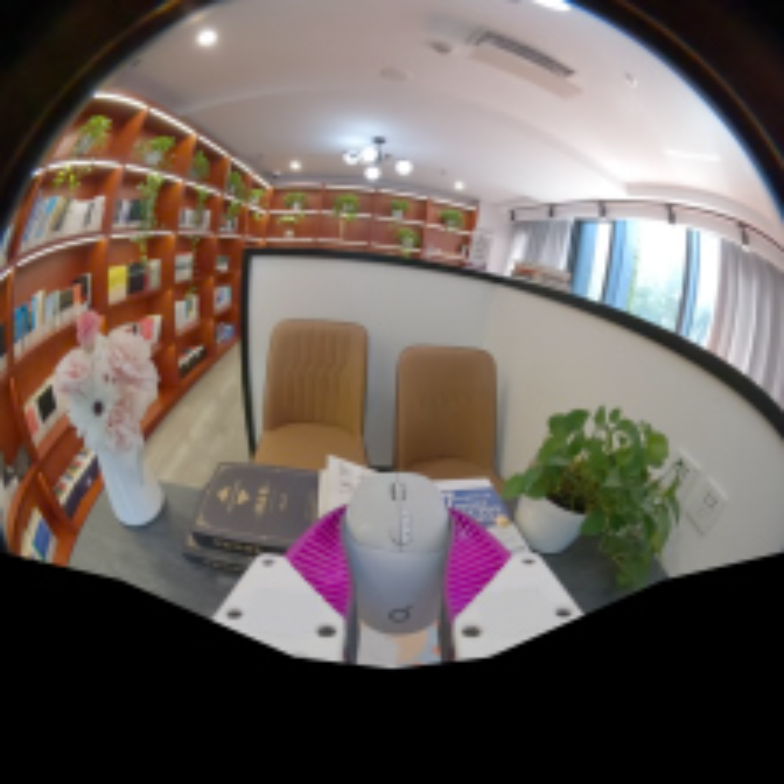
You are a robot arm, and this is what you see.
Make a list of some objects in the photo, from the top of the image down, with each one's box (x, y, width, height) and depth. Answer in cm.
ceiling light fixture: [343, 136, 70, 46], 186.2 cm
green potted plant: [284, 192, 24, 18], 369.0 cm
green potted plant: [388, 200, 22, 20], 390.3 cm
green potted plant: [441, 206, 25, 25], 399.1 cm
gray curtain: [508, 220, 66, 50], 356.0 cm
green potted plant: [396, 228, 24, 28], 412.6 cm
brown leather chair: [256, 318, 112, 151], 122.5 cm
brown leather chair: [396, 346, 108, 144], 108.1 cm
green potted plant: [504, 406, 175, 182], 32.4 cm
thick black book: [192, 462, 126, 94], 40.4 cm
white flower vase: [514, 497, 70, 56], 43.1 cm
thick black book: [182, 536, 74, 38], 34.3 cm

